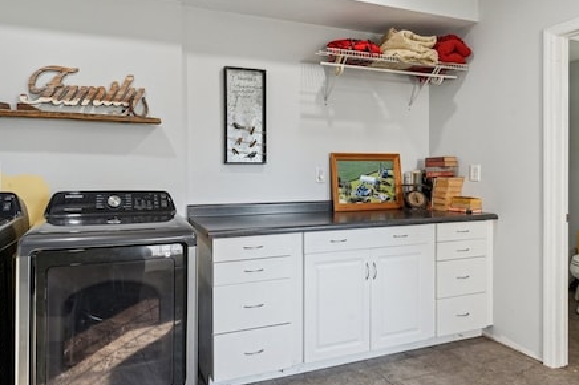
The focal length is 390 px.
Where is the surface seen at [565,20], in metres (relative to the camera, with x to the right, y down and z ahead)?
(1.60, -1.01, 2.36)

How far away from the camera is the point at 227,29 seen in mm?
2580

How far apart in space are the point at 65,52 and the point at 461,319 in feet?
9.97

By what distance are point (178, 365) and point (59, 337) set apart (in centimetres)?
50

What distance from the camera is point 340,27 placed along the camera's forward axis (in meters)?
2.93

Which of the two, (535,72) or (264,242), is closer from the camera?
(264,242)

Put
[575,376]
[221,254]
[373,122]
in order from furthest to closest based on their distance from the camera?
[373,122], [575,376], [221,254]

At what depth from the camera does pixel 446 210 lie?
297cm

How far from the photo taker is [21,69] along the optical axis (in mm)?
2032

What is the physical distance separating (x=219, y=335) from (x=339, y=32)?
2293 millimetres

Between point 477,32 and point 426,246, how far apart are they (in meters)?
1.63

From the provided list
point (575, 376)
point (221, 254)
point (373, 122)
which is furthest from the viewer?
point (373, 122)

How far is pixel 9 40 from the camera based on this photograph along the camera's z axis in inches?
78.9

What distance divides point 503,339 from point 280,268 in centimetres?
174

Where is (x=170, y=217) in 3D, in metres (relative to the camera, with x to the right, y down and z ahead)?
(-0.65, 0.13, 2.07)

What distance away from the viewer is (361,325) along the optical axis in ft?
7.94

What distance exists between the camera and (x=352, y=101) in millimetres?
3047

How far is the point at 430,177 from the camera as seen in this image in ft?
10.2

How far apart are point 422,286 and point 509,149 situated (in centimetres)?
109

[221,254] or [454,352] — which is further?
[454,352]

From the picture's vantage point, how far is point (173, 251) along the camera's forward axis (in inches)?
64.8

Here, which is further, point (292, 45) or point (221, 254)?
point (292, 45)

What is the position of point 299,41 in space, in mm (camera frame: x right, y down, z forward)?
(65, -1112, 2815)
